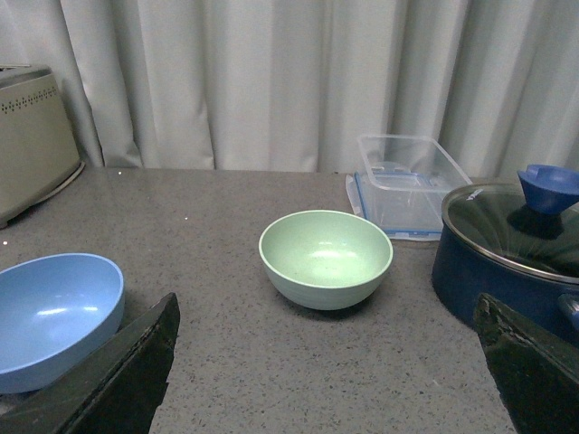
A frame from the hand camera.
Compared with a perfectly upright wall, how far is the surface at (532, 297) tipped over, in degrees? Around 7°
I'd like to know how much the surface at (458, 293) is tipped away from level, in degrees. Around 86°
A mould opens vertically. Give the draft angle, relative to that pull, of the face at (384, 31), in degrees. Around 3°
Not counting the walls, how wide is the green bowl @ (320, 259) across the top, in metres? Around 0.132m
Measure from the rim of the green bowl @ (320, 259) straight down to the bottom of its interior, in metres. Around 0.056m
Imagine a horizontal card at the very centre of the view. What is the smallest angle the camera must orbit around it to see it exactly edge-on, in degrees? Around 29°
